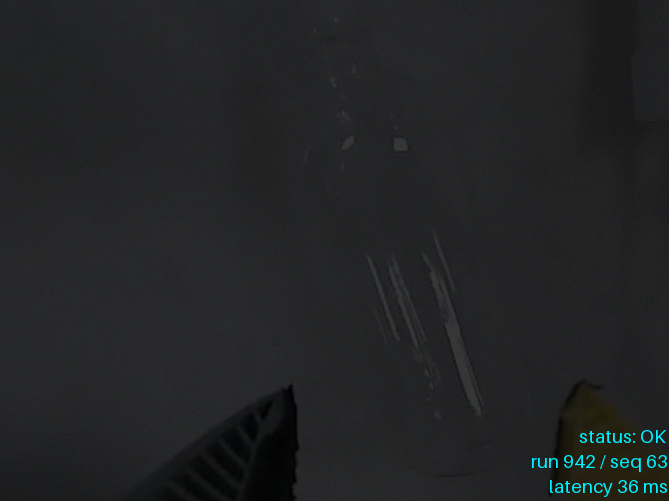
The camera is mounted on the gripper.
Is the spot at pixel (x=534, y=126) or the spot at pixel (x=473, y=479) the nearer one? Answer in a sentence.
In the depth comparison of the spot at pixel (x=534, y=126) and the spot at pixel (x=473, y=479), the closer one is the spot at pixel (x=534, y=126).

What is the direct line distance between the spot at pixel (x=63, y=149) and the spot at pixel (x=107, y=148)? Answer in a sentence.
The straight-line distance between the spot at pixel (x=63, y=149) and the spot at pixel (x=107, y=148) is 1.1 cm.

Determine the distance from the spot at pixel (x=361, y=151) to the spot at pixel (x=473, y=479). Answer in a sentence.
The distance from the spot at pixel (x=361, y=151) to the spot at pixel (x=473, y=479) is 10.8 cm.

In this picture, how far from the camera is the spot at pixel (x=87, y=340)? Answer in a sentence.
Seen from the camera, the spot at pixel (x=87, y=340) lies at a depth of 20.3 cm.

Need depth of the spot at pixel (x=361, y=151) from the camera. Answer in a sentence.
The spot at pixel (x=361, y=151) sits 19.0 cm from the camera.

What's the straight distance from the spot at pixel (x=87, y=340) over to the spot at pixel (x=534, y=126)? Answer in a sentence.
The segment joining the spot at pixel (x=87, y=340) and the spot at pixel (x=534, y=126) has a length of 13.7 cm.

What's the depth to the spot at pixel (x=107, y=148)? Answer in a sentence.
The distance between the lens and the spot at pixel (x=107, y=148) is 18.8 cm.

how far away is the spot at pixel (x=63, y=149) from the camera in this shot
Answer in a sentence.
Measured from the camera, the spot at pixel (x=63, y=149) is 18.8 cm away.

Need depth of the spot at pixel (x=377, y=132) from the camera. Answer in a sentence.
The camera sees the spot at pixel (x=377, y=132) at a depth of 18.8 cm.

